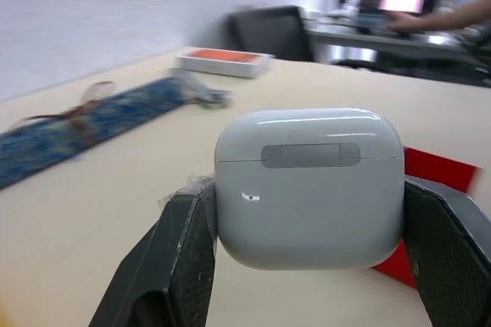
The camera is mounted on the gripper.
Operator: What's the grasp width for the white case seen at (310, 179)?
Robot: 51mm
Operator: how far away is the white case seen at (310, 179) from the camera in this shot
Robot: 89mm
